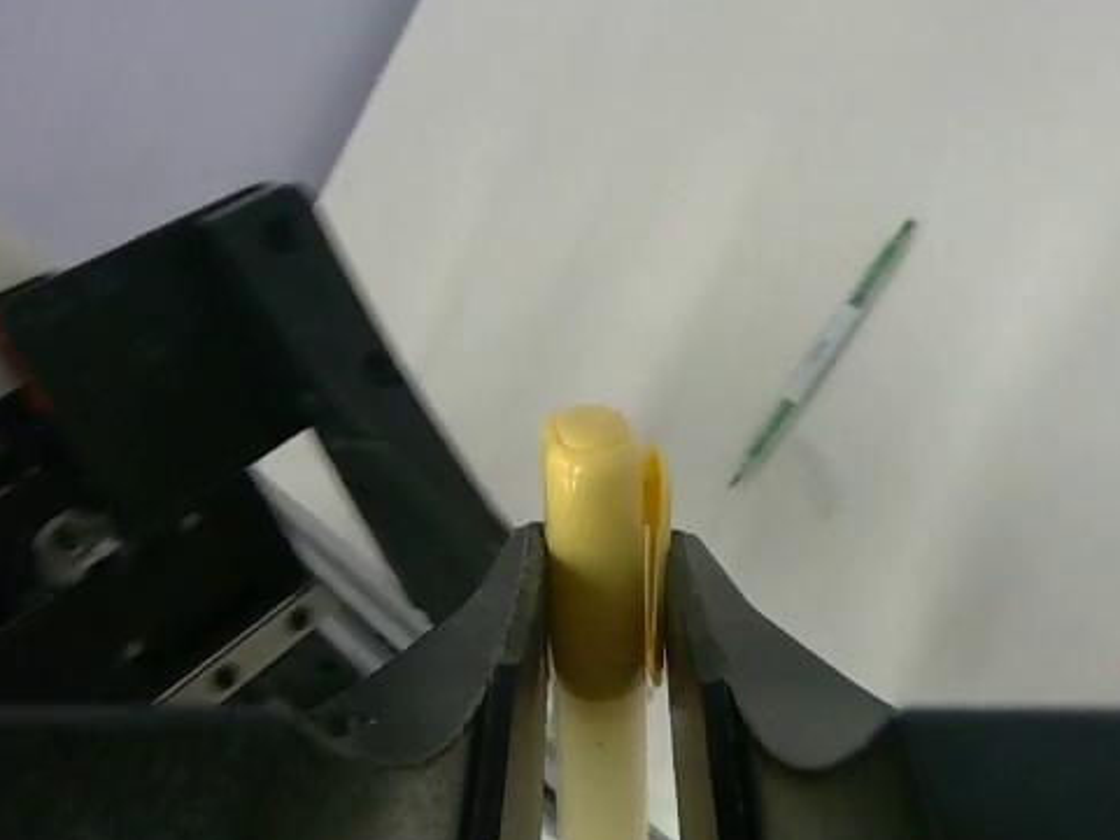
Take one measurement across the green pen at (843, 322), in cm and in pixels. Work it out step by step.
Real size ≈ 13.8 cm
Edge pixels: (735, 485), (912, 220)
Size in pixels = √((912 - 735)² + (485 - 220)²) = 319 px
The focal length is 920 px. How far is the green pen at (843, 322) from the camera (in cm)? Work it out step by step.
Distance = focal length · real size / size in pixels = 920 · 13.8 / 319 = 39.8 cm
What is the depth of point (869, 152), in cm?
41.9
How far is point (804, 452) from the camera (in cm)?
39.2
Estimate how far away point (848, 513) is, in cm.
37.2
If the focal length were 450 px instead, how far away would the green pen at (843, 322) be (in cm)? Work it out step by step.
Distance = focal length · real size / size in pixels = 450 · 13.8 / 319 = 19.5 cm
